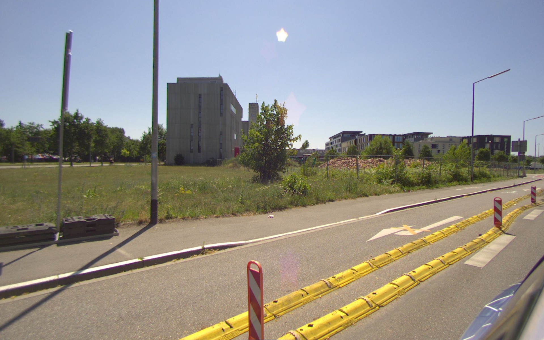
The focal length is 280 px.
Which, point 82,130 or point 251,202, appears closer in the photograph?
point 251,202

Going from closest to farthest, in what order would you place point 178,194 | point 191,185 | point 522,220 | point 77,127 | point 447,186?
1. point 522,220
2. point 178,194
3. point 191,185
4. point 447,186
5. point 77,127

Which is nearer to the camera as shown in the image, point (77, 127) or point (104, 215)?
point (104, 215)

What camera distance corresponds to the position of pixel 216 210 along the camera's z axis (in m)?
7.83

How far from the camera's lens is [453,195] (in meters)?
13.4

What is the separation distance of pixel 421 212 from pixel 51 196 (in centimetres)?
1336

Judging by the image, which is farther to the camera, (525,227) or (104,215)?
(525,227)

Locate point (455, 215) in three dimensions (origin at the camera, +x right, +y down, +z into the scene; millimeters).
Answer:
(5585, 1390, 8395)

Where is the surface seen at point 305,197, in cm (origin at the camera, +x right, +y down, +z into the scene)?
(133, 107, 1012)

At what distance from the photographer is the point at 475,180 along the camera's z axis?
2432 centimetres

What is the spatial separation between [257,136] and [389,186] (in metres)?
8.25

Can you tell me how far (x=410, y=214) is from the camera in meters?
8.77

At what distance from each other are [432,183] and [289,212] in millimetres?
13953

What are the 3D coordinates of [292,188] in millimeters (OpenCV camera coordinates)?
(925, 814, 10843)

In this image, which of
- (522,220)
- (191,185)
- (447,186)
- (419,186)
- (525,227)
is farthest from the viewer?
(447,186)

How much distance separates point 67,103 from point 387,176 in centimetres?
1616

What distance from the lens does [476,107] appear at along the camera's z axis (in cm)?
2375

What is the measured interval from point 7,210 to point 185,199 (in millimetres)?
4328

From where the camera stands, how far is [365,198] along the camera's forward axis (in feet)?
38.3

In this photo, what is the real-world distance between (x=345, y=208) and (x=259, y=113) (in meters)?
11.4

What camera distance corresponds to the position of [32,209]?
6.23 m

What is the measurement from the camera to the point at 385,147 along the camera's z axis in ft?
231

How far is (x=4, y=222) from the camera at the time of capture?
17.0 ft
